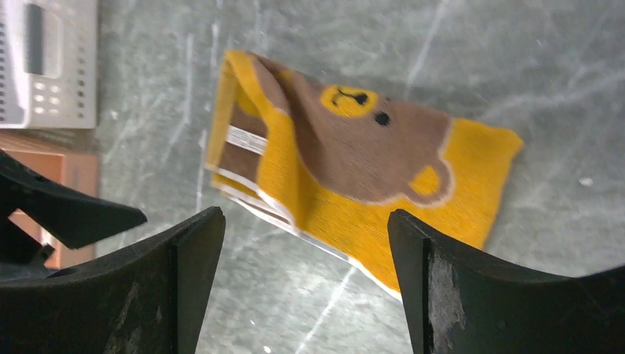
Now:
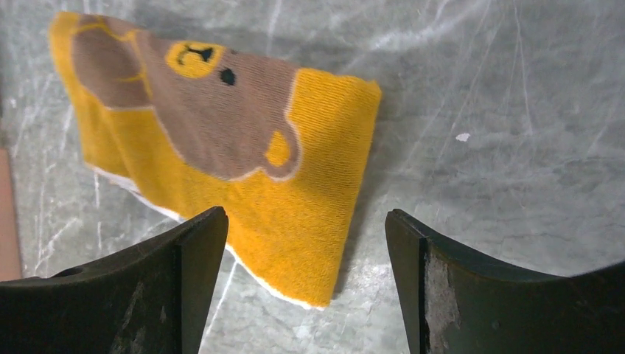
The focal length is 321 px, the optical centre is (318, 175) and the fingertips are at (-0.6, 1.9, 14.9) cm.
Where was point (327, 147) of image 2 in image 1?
[476, 182]
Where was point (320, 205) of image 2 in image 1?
[465, 228]
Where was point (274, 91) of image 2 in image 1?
[429, 134]
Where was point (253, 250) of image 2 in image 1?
[388, 265]
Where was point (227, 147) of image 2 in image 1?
[371, 175]
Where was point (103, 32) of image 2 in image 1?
[264, 69]
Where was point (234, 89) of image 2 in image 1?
[387, 129]
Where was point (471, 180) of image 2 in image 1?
[592, 216]
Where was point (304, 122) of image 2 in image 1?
[457, 161]
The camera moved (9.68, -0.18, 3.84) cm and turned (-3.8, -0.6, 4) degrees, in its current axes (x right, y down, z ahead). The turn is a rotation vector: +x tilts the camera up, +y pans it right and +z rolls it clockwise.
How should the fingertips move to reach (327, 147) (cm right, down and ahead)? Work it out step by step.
In image 1: (476, 182)
Lens distortion: small
Corrected for the turn = (476, 182) rotated by (3.8, 0.6, -4) degrees = (480, 149)
Shift in x = 480 − 327 = 153 px
Pixels from centre = 480 − 318 = 162 px
Depth = (focal length × move right − pixels from centre × move ahead) / shift = (321 × 9.68 − 162 × 3.84) / 153 = (3107.28 − 622.08) / 153 = 2485.2 / 153 = 16.2 cm
Right of the camera = (x − centre x) × depth / focal length = (327 − 318) × 16.2 / 321 = 0.5 cm
Down from the camera = (y − centre y) × depth / focal length = (147 − 175) × 16.2 / 321 = -1.4 cm
From the fingertips = (right, down, depth) − fingertips = (0.5, -1.4, 16.2) − (-0.6, 1.9, 14.9) = (1.1, -3.3, 1.3) cm
Between the fingers? no
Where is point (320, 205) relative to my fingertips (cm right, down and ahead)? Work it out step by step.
In image 1: (465, 228)
Lens distortion: small
Corrected for the turn = (465, 228) rotated by (3.8, 0.6, -4) degrees = (471, 196)
Shift in x = 471 − 320 = 151 px
Pixels from centre = 471 − 318 = 153 px
Depth = (focal length × move right − pixels from centre × move ahead) / shift = (321 × 9.68 − 153 × 3.84) / 151 = (3107.28 − 587.52) / 151 = 2519.76 / 151 = 16.7 cm
Right of the camera = (x − centre x) × depth / focal length = (320 − 318) × 16.7 / 321 = 0.1 cm
Down from the camera = (y − centre y) × depth / focal length = (205 − 175) × 16.7 / 321 = 1.6 cm
From the fingertips = (right, down, depth) − fingertips = (0.1, 1.6, 16.7) − (-0.6, 1.9, 14.9) = (0.7, -0.3, 1.8) cm
Between the fingers? maybe
